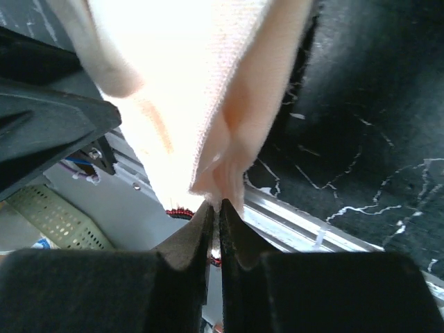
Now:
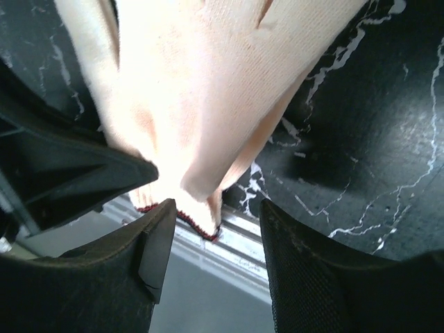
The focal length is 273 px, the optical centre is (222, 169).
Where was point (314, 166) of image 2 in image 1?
[316, 130]
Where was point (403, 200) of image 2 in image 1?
[432, 177]
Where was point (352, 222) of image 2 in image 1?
[365, 200]
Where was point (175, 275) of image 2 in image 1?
hidden
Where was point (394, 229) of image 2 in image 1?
[418, 212]
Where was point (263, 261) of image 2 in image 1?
[269, 233]
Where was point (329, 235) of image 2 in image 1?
[336, 213]
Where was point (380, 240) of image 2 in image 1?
[400, 223]
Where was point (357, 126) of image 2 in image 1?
[369, 77]
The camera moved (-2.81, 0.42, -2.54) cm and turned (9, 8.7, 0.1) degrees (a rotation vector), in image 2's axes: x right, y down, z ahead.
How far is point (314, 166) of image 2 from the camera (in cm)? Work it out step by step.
Same point in image 1: (316, 130)
Lens distortion: small
Corrected for the turn = (316, 130) rotated by (-9, -8.7, -0.1) degrees = (271, 174)
Shift in x = 271 - 314 = -43 px
Pixels from centre = 271 - 222 = 49 px
Depth = (focal length * move right - pixels from centre * move ahead) / shift = (273 * (-2.81) - 49 * (-2.54)) / (-43) = (-767.13 - (-124.46)) / (-43) = -642.67 / (-43) = 14.9 cm
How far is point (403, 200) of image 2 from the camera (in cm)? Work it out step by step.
Same point in image 1: (432, 177)
Lens distortion: small
Corrected for the turn = (432, 177) rotated by (-9, -8.7, -0.1) degrees = (375, 217)
Shift in x = 375 - 403 = -28 px
Pixels from centre = 375 - 222 = 153 px
Depth = (focal length * move right - pixels from centre * move ahead) / shift = (273 * (-2.81) - 153 * (-2.54)) / (-28) = (-767.13 - (-388.62)) / (-28) = -378.51 / (-28) = 13.5 cm
